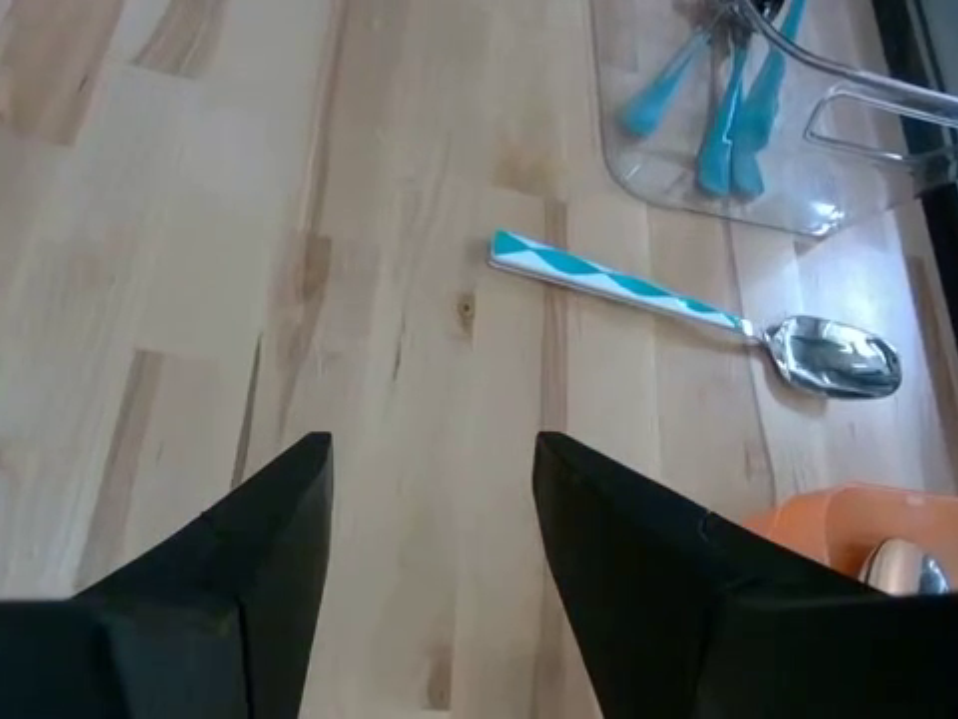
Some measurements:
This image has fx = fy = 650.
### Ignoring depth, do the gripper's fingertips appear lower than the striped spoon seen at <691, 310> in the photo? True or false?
true

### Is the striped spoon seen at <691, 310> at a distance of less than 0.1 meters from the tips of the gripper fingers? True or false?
false

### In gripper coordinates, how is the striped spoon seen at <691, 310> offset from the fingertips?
0.127 meters right; 0.029 meters down; 0.187 meters forward

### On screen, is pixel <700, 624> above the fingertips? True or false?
false

